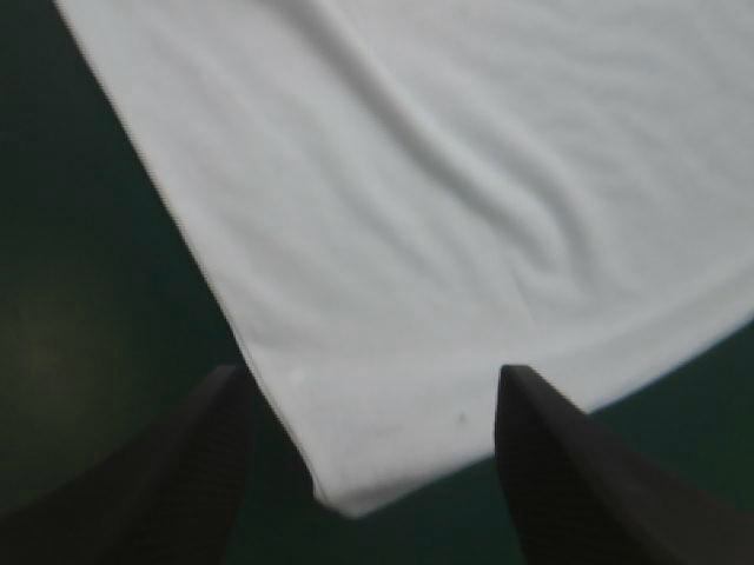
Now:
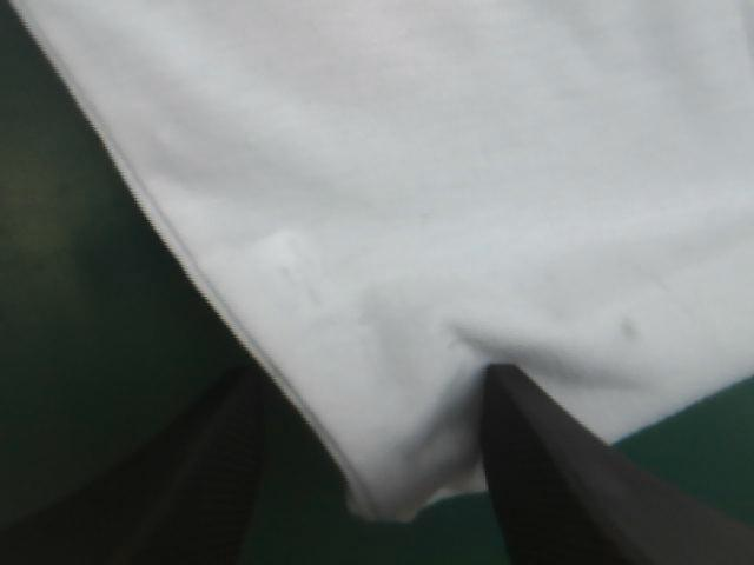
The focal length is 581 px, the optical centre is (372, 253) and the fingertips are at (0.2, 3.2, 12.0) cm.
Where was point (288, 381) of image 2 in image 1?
[294, 434]
